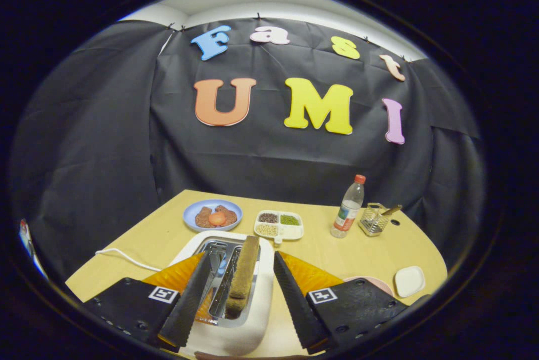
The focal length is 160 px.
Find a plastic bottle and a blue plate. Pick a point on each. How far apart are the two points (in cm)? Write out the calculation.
Plastic bottle: at (354, 196), depth ≈ 39.4 cm
Blue plate: at (212, 204), depth ≈ 60.1 cm
Difference in the image plane ≈ 45.0 cm
Depth difference = 60.1 - 39.4 = 20.7 cm
Distance = sqrt(difference in the image plane^2 + depth difference^2) = sqrt(45.0^2 + 20.7^2) = 49.5 cm
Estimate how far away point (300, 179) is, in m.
0.745
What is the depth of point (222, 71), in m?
0.623
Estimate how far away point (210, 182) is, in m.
0.785
